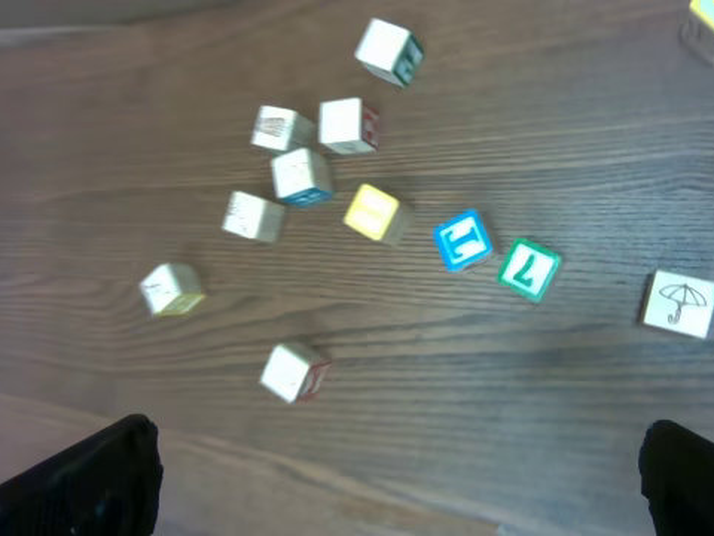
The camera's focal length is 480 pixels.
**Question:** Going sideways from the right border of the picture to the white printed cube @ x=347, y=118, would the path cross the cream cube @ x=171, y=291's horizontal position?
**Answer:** no

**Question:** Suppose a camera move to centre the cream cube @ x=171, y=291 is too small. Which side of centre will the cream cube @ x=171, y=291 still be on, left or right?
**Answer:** left

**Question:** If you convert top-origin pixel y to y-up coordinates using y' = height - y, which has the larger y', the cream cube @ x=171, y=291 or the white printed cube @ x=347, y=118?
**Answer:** the white printed cube

